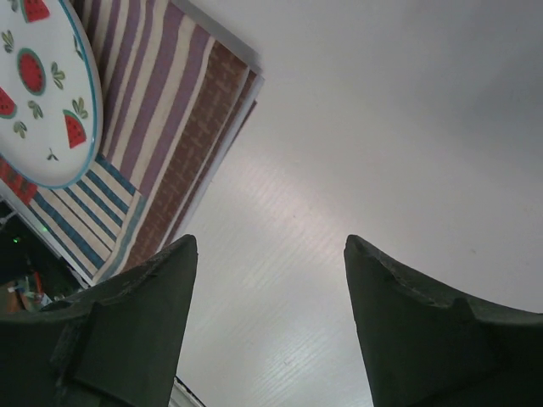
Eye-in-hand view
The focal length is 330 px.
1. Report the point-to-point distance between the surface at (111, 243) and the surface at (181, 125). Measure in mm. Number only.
175
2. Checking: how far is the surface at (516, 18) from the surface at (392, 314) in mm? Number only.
150
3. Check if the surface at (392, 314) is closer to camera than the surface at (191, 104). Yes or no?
yes
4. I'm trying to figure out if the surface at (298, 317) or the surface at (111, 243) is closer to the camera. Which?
surface at (298, 317)
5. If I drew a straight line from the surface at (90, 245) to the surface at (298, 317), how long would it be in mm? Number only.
247
